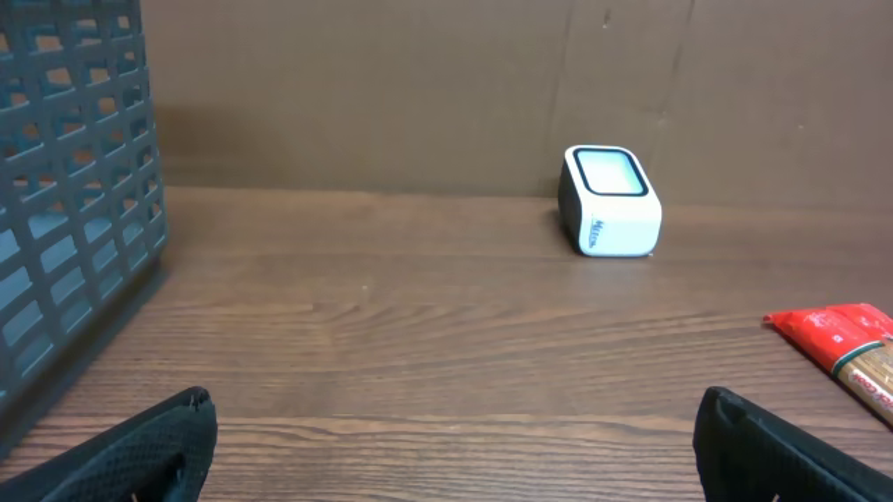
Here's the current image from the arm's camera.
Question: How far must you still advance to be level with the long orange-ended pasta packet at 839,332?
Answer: 221 millimeters

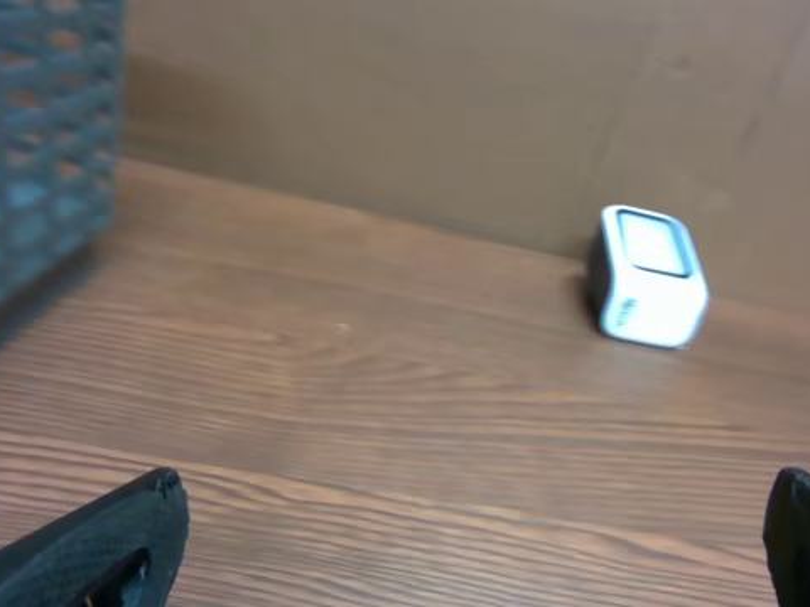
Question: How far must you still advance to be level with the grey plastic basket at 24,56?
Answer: 224 millimeters

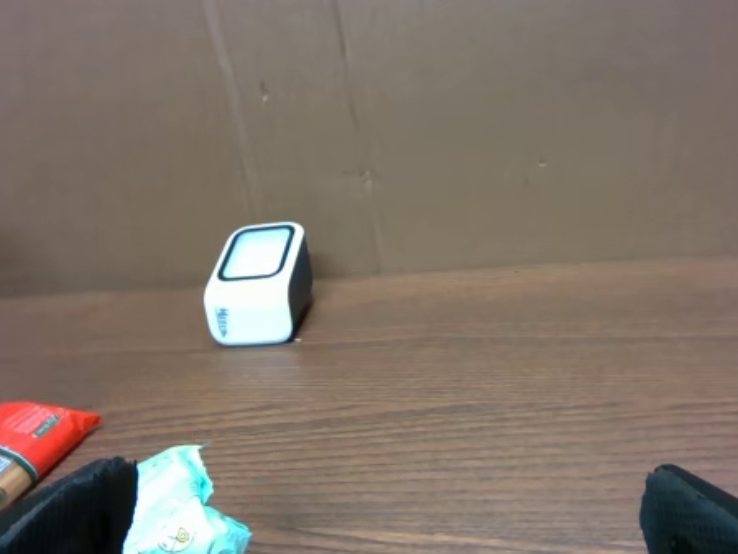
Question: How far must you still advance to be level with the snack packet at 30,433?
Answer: 248 millimeters

